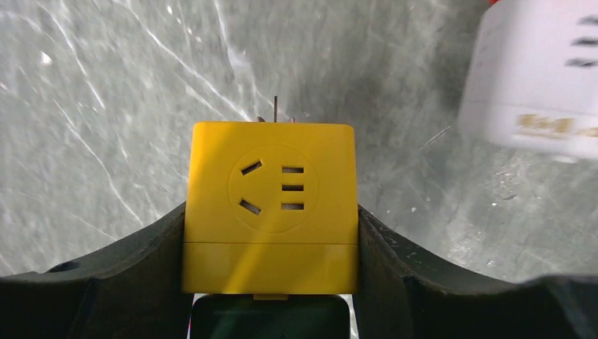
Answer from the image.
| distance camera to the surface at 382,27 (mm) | 189 |
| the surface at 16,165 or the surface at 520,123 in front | surface at 520,123 |
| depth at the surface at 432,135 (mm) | 197 |
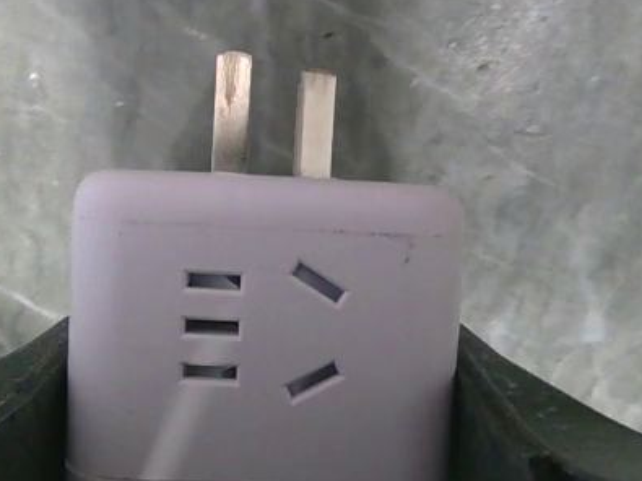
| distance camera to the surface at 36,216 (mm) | 159 |
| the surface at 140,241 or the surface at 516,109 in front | surface at 140,241 |
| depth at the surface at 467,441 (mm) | 101 |
